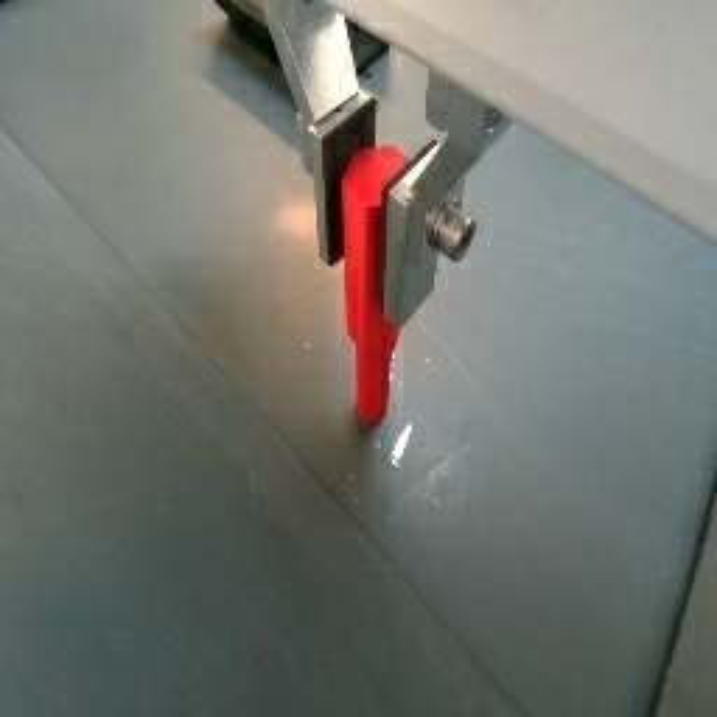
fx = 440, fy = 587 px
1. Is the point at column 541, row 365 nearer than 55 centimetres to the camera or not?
yes
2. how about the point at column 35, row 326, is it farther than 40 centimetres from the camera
no
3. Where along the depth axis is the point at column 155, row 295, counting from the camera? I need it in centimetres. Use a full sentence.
The camera is separated from the point at column 155, row 295 by 23.4 centimetres.
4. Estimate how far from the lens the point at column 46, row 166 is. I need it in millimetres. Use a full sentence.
The point at column 46, row 166 has a depth from the camera of 276 millimetres.
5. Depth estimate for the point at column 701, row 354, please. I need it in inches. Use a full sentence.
The distance from the camera to the point at column 701, row 354 is 8.8 inches.
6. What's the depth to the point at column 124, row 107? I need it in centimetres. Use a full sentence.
The estimated depth of the point at column 124, row 107 from the camera is 30.2 centimetres.
